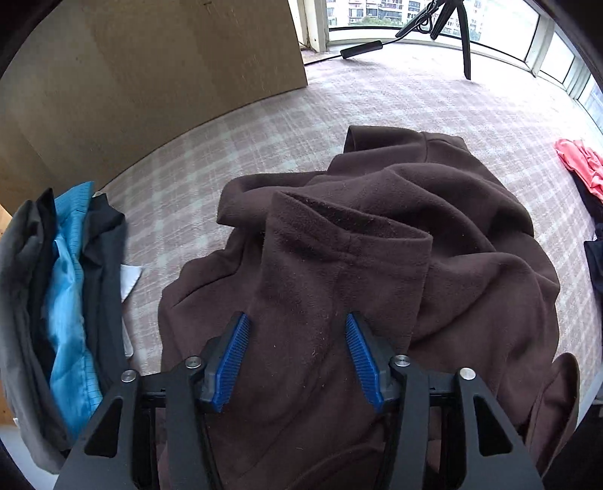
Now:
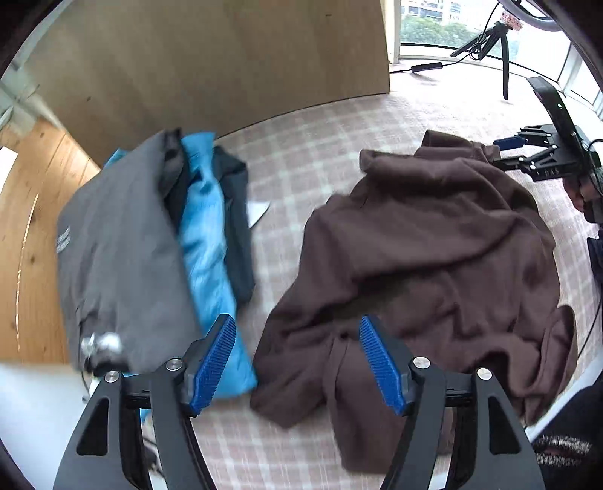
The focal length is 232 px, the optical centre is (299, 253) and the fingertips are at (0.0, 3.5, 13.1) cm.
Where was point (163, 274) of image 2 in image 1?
[13, 389]
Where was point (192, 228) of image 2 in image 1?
[54, 317]
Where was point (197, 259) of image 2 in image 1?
[54, 360]
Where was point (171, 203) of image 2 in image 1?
[33, 288]
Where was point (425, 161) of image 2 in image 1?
[340, 181]
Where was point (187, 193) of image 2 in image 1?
[52, 270]
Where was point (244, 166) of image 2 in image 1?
[122, 218]
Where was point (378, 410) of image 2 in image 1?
out of view
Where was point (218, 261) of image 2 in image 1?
[78, 357]
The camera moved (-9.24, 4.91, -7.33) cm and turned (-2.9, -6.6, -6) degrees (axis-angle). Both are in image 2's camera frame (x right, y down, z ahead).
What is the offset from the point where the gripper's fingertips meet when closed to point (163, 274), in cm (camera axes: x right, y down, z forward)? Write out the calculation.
Same point in image 1: (13, 389)
Lens distortion: too large to triangulate
Depth ~ 13.0 cm
Right of the camera ~ -8.7 cm
Down from the camera ~ 1.3 cm
From the fingertips = (right, down, depth) - fingertips = (-8.7, 1.3, 13.0) - (0.0, 3.5, 13.1) = (-8.7, -2.2, -0.1) cm
Would closing now pinch that exact spot? no
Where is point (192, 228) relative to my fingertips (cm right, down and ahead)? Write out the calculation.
Same point in image 1: (54, 317)
Lens distortion: too large to triangulate
Depth ~ 19.6 cm
Right of the camera ~ -9.8 cm
Down from the camera ~ -2.3 cm
From the fingertips = (right, down, depth) - fingertips = (-9.8, -2.3, 19.6) - (0.0, 3.5, 13.1) = (-9.8, -5.8, 6.5) cm
Would closing now pinch that exact spot? no
